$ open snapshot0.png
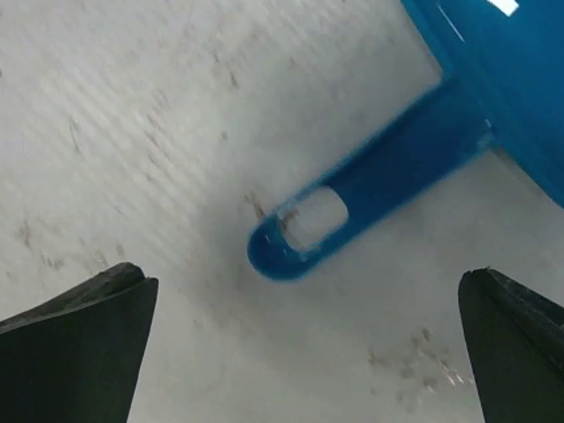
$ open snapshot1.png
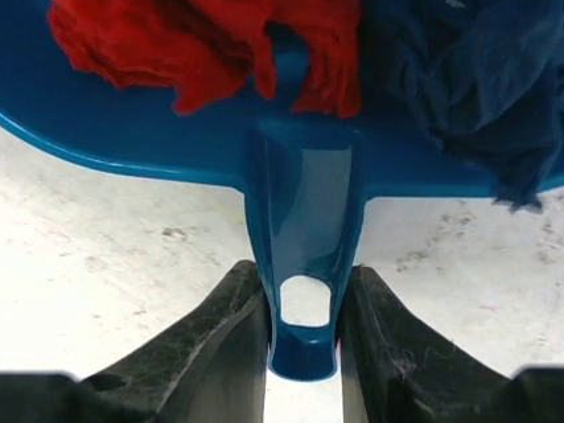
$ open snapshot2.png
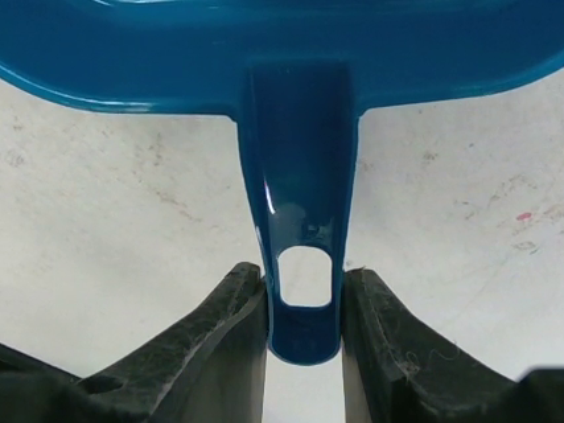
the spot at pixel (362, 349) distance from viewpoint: 10.4 centimeters
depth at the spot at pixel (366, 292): 11.7 centimeters
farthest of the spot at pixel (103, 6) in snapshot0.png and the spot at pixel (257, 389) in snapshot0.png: the spot at pixel (257, 389) in snapshot0.png
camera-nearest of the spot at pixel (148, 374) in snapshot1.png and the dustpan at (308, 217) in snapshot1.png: the spot at pixel (148, 374) in snapshot1.png
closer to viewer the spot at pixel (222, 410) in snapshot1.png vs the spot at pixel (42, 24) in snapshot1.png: the spot at pixel (222, 410) in snapshot1.png
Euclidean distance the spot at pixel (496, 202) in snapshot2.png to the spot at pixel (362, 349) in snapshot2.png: 11.2 centimeters
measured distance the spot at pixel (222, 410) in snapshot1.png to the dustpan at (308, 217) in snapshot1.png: 4.3 centimeters
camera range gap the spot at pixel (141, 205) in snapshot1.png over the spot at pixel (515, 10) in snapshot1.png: 6.5 centimeters
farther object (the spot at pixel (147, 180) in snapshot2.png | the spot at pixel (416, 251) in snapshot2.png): the spot at pixel (416, 251) in snapshot2.png
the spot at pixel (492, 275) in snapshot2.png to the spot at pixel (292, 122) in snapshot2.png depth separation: 13.3 centimeters
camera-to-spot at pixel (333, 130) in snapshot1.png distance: 10.4 centimeters
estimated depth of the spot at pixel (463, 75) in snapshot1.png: 8.6 centimeters
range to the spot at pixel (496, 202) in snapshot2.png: 19.4 centimeters
